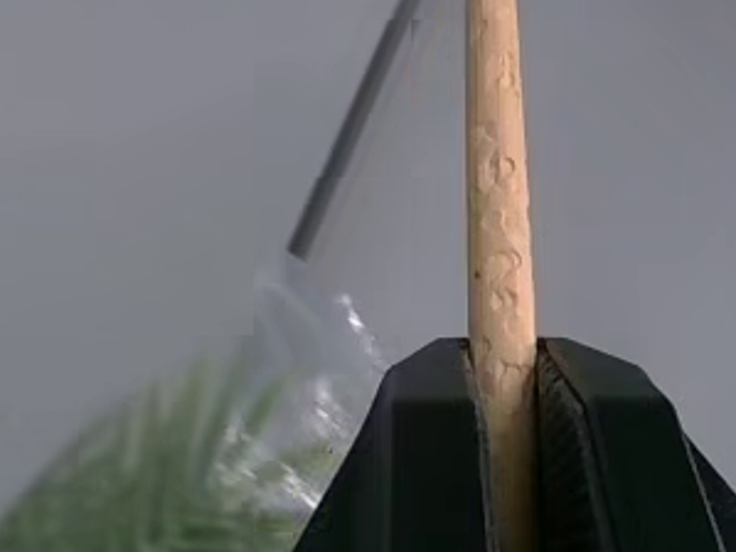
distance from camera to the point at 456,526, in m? 0.065 m
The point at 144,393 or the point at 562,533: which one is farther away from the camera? the point at 144,393
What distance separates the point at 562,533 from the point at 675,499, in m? 0.011 m
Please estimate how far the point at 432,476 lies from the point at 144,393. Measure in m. 0.300 m
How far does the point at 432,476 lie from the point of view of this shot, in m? 0.069 m
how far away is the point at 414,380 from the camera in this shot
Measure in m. 0.081 m
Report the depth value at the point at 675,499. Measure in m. 0.067 m
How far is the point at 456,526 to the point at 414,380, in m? 0.018 m
